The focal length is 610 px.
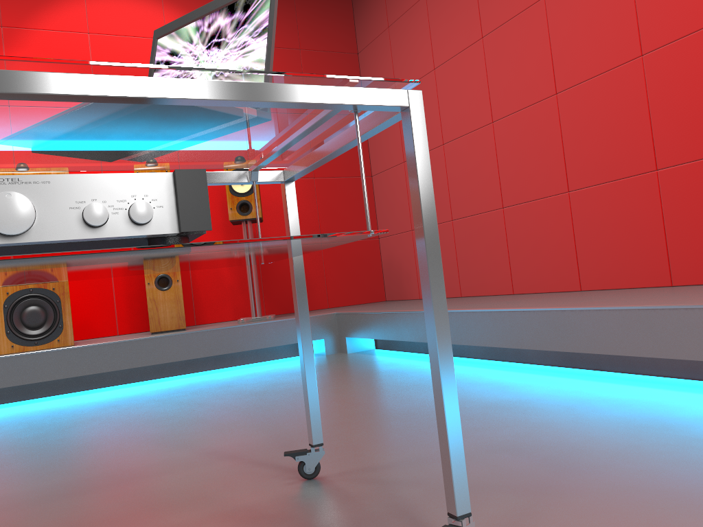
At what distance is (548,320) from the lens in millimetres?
2148

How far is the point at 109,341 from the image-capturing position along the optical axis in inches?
131

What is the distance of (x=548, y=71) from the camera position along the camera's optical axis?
10.2 ft

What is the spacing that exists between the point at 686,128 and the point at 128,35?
3463 mm

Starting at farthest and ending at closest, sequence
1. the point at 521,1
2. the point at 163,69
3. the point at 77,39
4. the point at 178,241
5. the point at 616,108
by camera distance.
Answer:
the point at 77,39 > the point at 521,1 > the point at 616,108 > the point at 178,241 > the point at 163,69

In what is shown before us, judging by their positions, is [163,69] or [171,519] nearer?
[163,69]

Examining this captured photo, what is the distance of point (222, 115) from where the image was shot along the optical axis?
0.92 metres

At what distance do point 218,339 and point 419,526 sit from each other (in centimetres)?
258

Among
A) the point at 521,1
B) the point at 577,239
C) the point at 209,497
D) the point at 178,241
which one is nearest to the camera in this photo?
the point at 178,241

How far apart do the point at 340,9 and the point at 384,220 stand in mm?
1731

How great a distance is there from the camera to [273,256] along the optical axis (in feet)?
3.53

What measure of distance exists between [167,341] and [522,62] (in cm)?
244

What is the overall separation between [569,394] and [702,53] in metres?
1.51

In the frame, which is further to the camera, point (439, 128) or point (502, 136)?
point (439, 128)

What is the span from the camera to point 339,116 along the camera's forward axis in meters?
1.00

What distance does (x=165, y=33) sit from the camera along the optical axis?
1225mm

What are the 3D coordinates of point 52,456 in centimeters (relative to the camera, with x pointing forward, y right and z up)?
(181, -89, -58)

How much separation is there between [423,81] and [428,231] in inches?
137

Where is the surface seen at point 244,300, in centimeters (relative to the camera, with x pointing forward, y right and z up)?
(432, -76, -27)

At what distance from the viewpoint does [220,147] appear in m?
1.11

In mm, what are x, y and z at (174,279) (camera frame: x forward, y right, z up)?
(3602, -1046, -95)

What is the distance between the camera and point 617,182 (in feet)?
9.14
